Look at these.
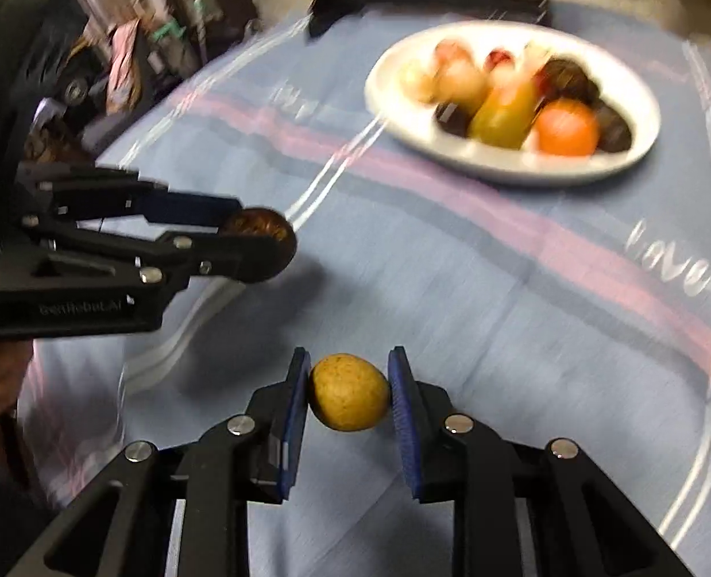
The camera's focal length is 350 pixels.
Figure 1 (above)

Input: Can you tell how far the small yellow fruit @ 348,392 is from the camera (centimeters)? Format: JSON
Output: {"value_cm": 10.9}
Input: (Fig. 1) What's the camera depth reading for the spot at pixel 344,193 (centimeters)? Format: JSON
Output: {"value_cm": 24.9}
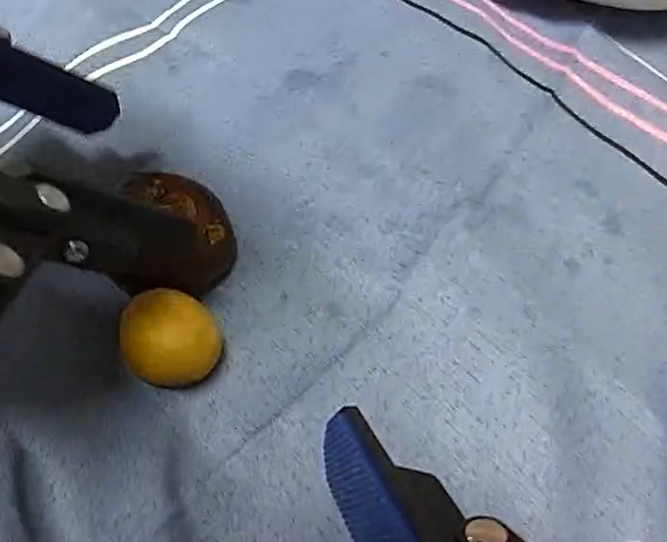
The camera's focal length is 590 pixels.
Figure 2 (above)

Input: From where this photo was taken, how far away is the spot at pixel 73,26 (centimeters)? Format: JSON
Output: {"value_cm": 24.0}
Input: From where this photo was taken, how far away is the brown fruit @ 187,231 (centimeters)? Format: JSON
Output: {"value_cm": 14.1}
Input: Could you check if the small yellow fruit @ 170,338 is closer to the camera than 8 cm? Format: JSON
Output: {"value": false}
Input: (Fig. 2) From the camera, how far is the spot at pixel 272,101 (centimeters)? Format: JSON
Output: {"value_cm": 22.1}
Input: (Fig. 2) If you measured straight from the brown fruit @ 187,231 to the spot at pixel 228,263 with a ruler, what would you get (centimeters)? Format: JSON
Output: {"value_cm": 3.5}
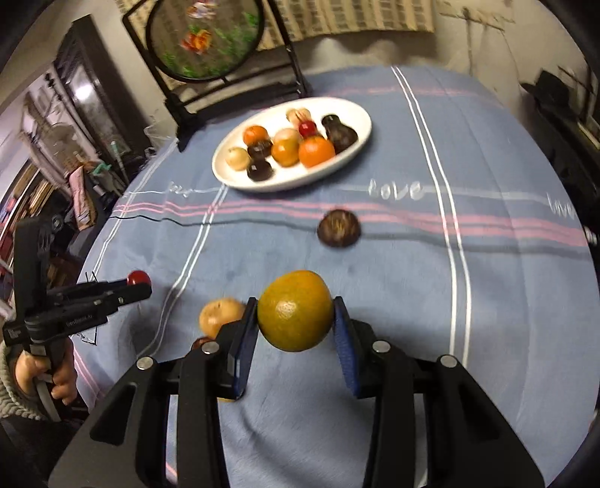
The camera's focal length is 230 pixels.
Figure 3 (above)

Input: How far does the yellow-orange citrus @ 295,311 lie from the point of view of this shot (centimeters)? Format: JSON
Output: {"value_cm": 10.0}
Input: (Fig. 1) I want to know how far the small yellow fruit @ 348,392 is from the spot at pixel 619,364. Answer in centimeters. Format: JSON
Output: {"value_cm": 14.2}
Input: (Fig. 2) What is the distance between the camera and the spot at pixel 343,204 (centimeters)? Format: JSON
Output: {"value_cm": 19.5}
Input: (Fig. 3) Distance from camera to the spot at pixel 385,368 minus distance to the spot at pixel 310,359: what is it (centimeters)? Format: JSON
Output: {"value_cm": -11.2}
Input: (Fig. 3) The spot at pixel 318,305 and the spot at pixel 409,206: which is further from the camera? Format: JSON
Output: {"value": "spot at pixel 409,206"}
